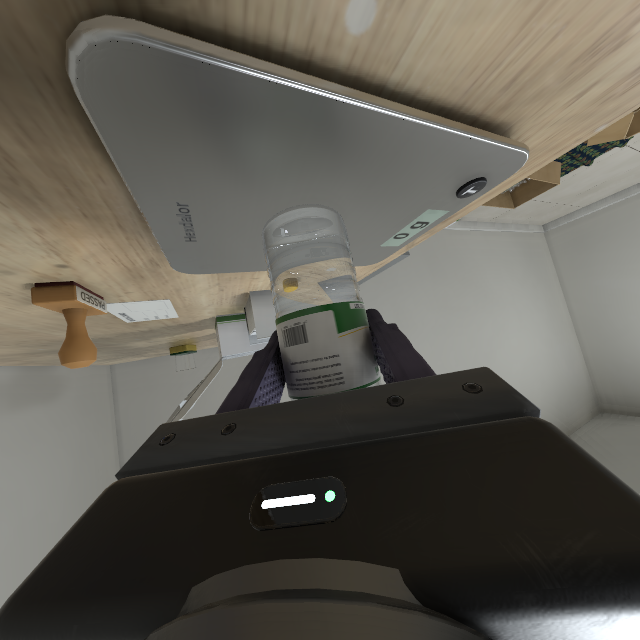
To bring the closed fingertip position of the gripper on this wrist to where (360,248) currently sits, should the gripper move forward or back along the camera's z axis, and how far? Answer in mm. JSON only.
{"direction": "forward", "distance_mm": 39}

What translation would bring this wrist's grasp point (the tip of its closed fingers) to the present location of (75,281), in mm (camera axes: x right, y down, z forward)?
(-234, -46, 29)

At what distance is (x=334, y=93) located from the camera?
0.081 meters

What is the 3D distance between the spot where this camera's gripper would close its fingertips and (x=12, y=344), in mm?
565

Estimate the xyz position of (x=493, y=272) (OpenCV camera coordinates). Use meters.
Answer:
(1.870, -0.512, 2.474)

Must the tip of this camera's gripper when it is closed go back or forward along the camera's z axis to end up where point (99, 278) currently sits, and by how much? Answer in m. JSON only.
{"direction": "forward", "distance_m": 0.032}

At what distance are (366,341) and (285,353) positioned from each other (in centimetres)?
4.9

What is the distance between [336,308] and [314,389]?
0.046 m

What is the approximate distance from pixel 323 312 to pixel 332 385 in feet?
0.130

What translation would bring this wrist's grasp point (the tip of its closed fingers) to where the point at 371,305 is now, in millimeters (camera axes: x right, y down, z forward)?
(395, -123, 1601)

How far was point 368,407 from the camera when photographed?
65mm

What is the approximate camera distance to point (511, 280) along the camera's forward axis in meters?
2.577

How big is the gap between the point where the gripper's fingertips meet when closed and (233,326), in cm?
35.8

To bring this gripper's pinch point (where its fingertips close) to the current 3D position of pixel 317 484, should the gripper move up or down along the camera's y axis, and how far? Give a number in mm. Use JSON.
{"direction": "down", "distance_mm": 23}

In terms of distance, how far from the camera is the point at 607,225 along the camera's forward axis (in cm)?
256.8

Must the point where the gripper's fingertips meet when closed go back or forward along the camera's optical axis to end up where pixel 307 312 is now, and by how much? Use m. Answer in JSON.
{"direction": "back", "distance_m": 0.058}

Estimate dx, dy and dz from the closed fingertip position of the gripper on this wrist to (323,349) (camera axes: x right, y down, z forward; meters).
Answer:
(-0.004, 0.006, -0.061)

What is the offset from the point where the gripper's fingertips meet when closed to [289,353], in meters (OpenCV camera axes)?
(-0.024, 0.010, -0.051)

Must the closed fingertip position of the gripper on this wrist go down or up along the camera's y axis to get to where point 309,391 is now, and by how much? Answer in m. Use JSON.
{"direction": "down", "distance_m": 0.029}

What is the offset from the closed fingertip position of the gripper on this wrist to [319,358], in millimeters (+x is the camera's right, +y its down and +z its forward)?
(-6, 11, -61)
